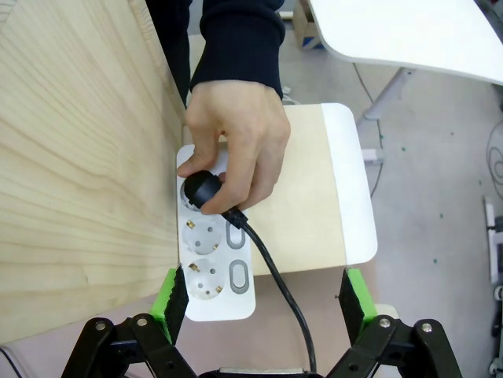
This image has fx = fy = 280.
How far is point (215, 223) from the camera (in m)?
0.27
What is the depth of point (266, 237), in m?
0.30
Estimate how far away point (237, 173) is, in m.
0.21
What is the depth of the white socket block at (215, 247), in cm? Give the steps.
Actual span ≈ 7.0 cm
Endpoints: (179, 251), (249, 244)
Apparent span = √((249 - 179)² + (251 - 244)²) = 70 px
Depth = focal length · actual span / apparent span = 280 · 7.0 / 70 = 28.0 cm
